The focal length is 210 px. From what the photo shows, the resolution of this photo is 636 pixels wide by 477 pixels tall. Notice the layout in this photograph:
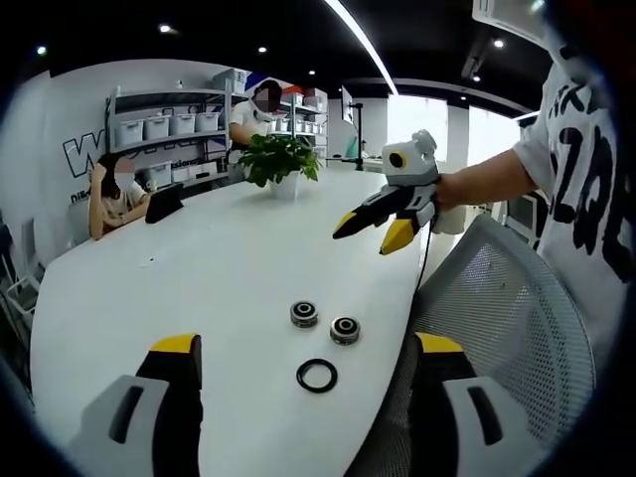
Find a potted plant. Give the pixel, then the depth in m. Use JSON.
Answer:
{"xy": [278, 157], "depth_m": 0.821}

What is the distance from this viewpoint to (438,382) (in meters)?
0.06

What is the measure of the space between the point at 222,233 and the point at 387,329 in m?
0.54

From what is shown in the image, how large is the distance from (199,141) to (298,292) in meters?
2.98

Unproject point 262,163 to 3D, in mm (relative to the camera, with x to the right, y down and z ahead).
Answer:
(-229, -343, 842)

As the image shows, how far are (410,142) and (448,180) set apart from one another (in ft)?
0.30

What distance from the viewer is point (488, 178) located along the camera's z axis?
0.25 meters

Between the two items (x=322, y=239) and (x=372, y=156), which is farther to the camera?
(x=372, y=156)

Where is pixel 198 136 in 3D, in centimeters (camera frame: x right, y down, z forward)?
(-133.8, -121.0, 189.7)

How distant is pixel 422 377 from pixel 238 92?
9.993 feet

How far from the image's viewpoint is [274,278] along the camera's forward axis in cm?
40.3

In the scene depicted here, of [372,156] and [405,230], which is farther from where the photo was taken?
[372,156]

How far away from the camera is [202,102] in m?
2.12

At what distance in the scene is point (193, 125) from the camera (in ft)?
5.75

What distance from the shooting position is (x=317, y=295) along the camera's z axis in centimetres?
36.0

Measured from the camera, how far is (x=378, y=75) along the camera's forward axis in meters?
3.60

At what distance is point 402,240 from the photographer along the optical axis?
203 millimetres

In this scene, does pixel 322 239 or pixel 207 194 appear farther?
pixel 207 194
